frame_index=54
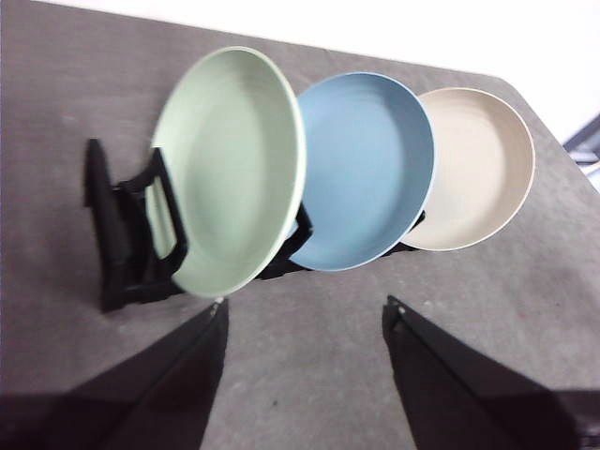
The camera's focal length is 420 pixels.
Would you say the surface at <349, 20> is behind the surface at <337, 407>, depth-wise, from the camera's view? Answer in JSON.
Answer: {"value": true}
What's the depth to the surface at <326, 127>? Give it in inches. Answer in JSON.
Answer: {"value_in": 18}
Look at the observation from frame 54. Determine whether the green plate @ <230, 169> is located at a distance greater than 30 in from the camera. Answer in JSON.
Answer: {"value": false}
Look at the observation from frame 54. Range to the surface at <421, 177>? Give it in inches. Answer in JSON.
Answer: {"value_in": 15}
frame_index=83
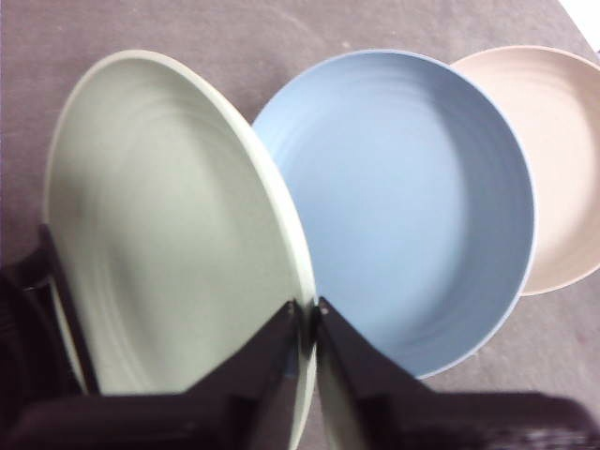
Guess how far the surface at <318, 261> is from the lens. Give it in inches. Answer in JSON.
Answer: {"value_in": 12}
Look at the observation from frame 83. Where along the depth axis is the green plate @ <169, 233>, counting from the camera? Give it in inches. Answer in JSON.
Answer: {"value_in": 7}
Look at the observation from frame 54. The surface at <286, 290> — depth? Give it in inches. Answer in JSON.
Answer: {"value_in": 17}
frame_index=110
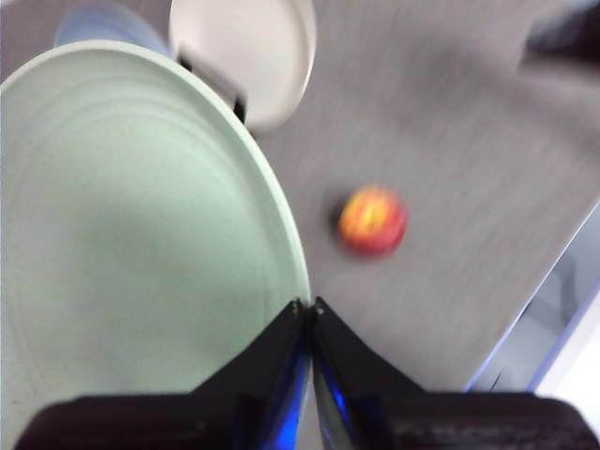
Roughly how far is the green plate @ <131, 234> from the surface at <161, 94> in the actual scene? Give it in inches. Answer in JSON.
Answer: {"value_in": 2}
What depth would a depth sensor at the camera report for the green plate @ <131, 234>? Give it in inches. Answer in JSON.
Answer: {"value_in": 7}
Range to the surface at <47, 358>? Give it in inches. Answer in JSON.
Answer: {"value_in": 8}
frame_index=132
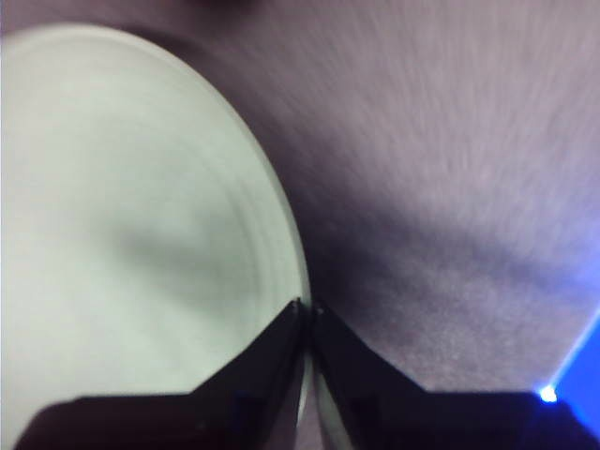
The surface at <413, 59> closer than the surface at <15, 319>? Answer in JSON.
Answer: {"value": true}
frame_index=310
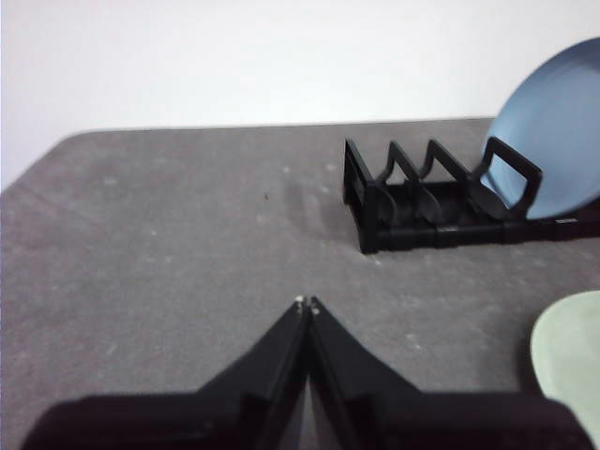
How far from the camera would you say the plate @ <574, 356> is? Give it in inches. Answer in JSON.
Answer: {"value_in": 12}
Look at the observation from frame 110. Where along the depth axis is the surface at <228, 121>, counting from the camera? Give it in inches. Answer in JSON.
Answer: {"value_in": 6}
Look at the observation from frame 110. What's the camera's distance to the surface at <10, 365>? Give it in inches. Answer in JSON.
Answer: {"value_in": 8}
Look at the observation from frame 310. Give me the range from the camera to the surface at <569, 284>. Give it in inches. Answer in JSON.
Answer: {"value_in": 15}
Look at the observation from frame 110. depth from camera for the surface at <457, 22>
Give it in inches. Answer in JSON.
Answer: {"value_in": 21}
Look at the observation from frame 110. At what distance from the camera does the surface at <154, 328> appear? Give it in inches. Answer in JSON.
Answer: {"value_in": 7}
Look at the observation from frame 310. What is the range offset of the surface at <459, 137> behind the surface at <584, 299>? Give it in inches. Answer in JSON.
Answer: {"value_in": 15}
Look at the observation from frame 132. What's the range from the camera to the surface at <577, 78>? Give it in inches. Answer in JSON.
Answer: {"value_in": 6}
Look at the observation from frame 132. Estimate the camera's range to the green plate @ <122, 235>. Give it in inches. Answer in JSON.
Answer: {"value_in": 7}
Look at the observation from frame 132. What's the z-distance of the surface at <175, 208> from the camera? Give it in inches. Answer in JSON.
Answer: {"value_in": 7}
